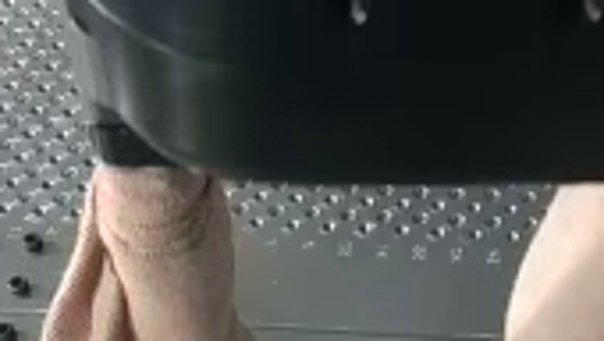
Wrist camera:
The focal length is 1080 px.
Input: Tell me how far it is between the spot at (467, 214) and the spot at (463, 317). Answer in metres. No need to be exact. Digits only.
Output: 0.07
Input: Work out how far the spot at (463, 275) is from the spot at (55, 104). Answer in metres. No need to be exact. Digits only.
Output: 0.27
Input: Find the distance between the spot at (239, 282) and the camera. Answer in metres. No need to be exact. Digits only.
Output: 0.56
Input: What's the depth to the spot at (463, 275) in metres? No need to be exact. Digits only.
Output: 0.56
Input: Please determine how far apart the spot at (55, 83) and the spot at (26, 172) are. Answer in metres. No need to be exact. Digits only.
Output: 0.08
Input: From the camera, how far is the spot at (467, 214) in metres? No need to be exact. Digits only.
Output: 0.60
